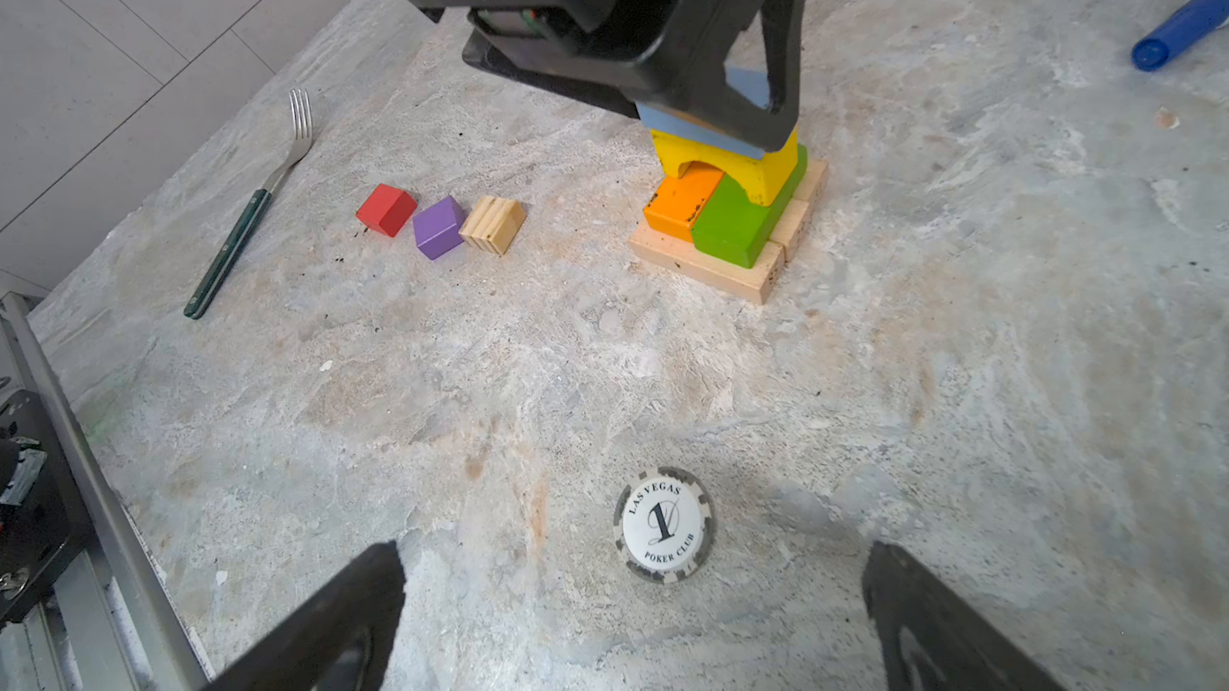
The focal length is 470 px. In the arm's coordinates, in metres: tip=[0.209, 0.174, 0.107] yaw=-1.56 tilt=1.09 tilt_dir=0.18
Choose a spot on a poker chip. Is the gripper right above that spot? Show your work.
Poker chip: at (663, 523)
Spot straight below the gripper: (708, 606)
Offset right in the picture ~ -0.015 m
Offset up in the picture ~ 0.027 m
Picture right, in the arm's axes = (cos(yaw), sin(yaw)) = (cos(-1.56), sin(-1.56)) = (0.011, -1.000)
Picture up, in the arm's axes = (-sin(yaw), cos(yaw)) = (1.000, 0.011)
Move = offset right * picture right + offset up * picture up = -0.015 * (0.011, -1.000) + 0.027 * (1.000, 0.011) = (0.027, 0.015) m
Goal = tip + move = (0.209, 0.174) + (0.027, 0.015) = (0.236, 0.189) m
Distance to move = sqrt(0.027**2 + 0.015**2) = 0.031 m
Lined up (within 0.02 m)? 0.031 >= 0.02, so no
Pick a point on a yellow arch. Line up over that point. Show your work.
Yellow arch: at (772, 170)
Spot straight below the gripper: (708, 606)
Offset right in the picture ~ 0.051 m
Offset up in the picture ~ 0.143 m
Picture right, in the arm's axes = (cos(yaw), sin(yaw)) = (cos(-1.56), sin(-1.56)) = (0.011, -1.000)
Picture up, in the arm's axes = (-sin(yaw), cos(yaw)) = (1.000, 0.011)
Move = offset right * picture right + offset up * picture up = 0.051 * (0.011, -1.000) + 0.143 * (1.000, 0.011) = (0.144, -0.049) m
Goal = tip + move = (0.209, 0.174) + (0.144, -0.049) = (0.353, 0.125) m
Distance to move = sqrt(0.144**2 + (-0.049)**2) = 0.152 m
Lined up already (within 0.02 m)? 0.152 >= 0.02, so no
